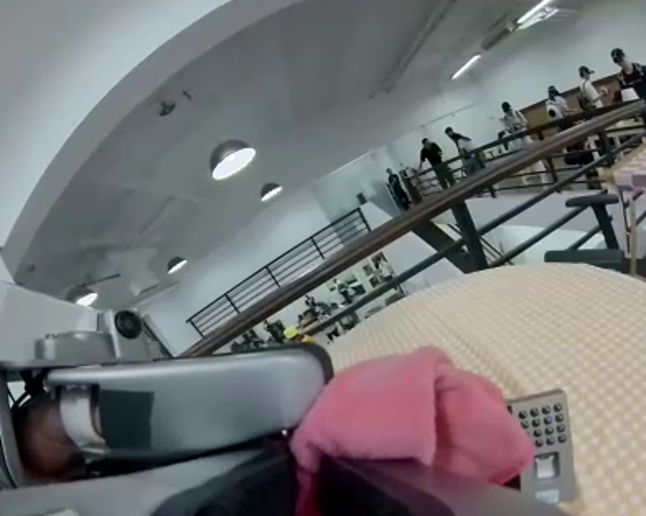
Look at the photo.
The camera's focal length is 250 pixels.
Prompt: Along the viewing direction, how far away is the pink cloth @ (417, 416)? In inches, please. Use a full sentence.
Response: From where the picture was taken, the pink cloth @ (417, 416) is about 3.0 in away.

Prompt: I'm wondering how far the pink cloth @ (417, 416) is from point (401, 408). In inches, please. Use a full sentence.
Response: The straight-line distance between point (401, 408) and the pink cloth @ (417, 416) is 0.3 in.

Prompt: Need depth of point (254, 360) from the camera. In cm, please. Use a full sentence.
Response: Seen from the camera, point (254, 360) lies at a depth of 6.9 cm.

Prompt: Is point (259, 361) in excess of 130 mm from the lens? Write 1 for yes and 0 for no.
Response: 0

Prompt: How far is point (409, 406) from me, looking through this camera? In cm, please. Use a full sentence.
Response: Point (409, 406) appears at a camera distance of 7.8 cm.

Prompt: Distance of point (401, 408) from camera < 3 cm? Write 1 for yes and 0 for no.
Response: 0

